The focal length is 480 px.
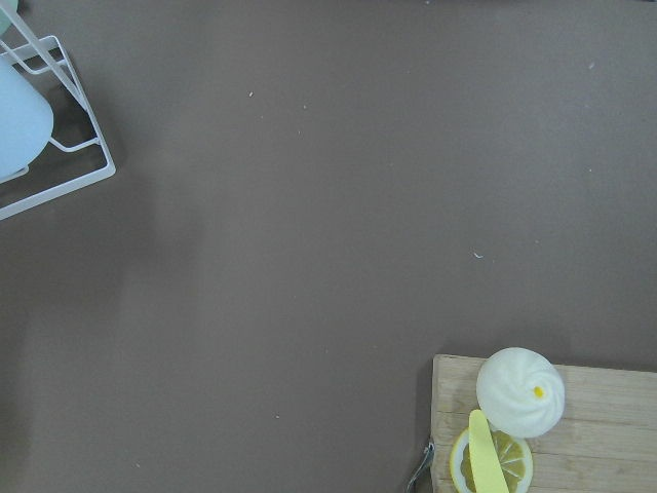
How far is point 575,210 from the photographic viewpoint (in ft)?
1.316

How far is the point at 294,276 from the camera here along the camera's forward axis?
1.216 ft

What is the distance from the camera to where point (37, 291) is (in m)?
0.355

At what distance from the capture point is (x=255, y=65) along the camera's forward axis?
0.414 metres

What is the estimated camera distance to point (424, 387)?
1.169 feet

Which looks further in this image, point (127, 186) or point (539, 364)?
point (127, 186)

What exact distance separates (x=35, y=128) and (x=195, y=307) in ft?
0.518

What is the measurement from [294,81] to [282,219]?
0.125 meters

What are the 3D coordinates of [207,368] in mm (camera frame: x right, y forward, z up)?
(-89, 350, -87)

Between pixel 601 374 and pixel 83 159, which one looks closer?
pixel 601 374

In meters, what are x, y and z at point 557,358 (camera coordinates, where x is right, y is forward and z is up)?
(0.177, 0.369, -0.085)

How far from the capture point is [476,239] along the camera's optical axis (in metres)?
0.388

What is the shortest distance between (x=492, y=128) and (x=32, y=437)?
16.85 inches

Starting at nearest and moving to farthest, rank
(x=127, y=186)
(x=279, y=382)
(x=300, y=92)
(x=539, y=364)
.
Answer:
(x=539, y=364), (x=279, y=382), (x=127, y=186), (x=300, y=92)

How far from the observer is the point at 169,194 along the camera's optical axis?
380 mm

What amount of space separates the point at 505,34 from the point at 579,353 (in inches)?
11.39

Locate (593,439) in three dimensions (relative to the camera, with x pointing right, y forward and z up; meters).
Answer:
(0.190, 0.341, -0.136)

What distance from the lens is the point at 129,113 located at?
39.5 cm

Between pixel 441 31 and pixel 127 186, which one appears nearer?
pixel 127 186

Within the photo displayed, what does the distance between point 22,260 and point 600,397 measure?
0.442m

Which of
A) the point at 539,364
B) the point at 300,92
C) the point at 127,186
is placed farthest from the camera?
the point at 300,92

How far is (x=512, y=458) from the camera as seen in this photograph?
33.0 centimetres

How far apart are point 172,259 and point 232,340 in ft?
0.256
